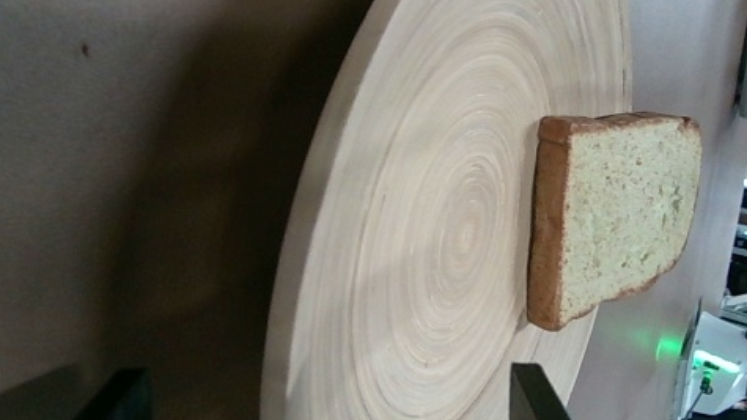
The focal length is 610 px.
- For the gripper to line itself up with the round light-wood plate near (494, 32), does it need to move left or right?
- right
- Looking at this image, would you say the bread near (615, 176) sits within 560mm of the gripper's fingertips in a direct line?
- yes
- When the round light-wood plate near (494, 32) is moved to the bread, is the motion up or down in the image?
- down
